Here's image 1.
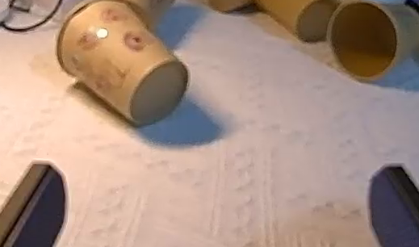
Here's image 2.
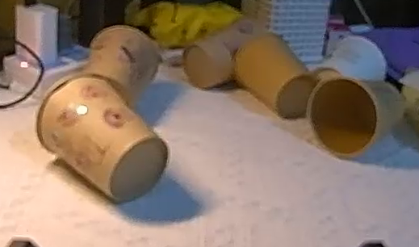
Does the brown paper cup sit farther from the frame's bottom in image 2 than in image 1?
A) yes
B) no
B)
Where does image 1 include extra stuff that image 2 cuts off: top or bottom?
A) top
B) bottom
B)
